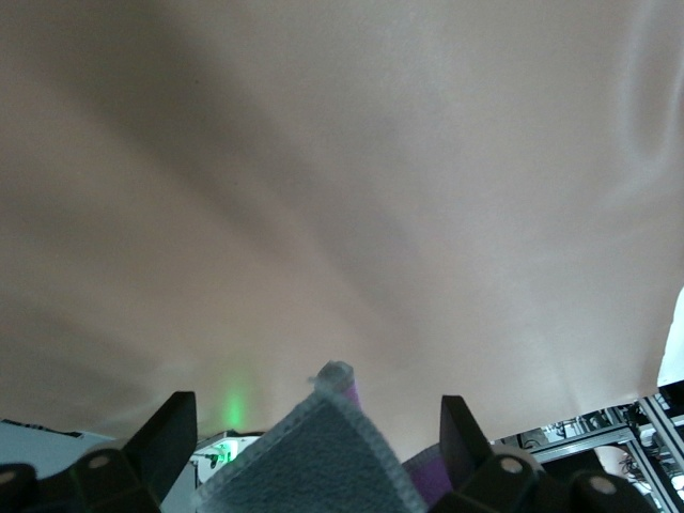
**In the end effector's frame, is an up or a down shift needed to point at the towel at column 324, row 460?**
Down

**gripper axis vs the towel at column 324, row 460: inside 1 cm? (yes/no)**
No

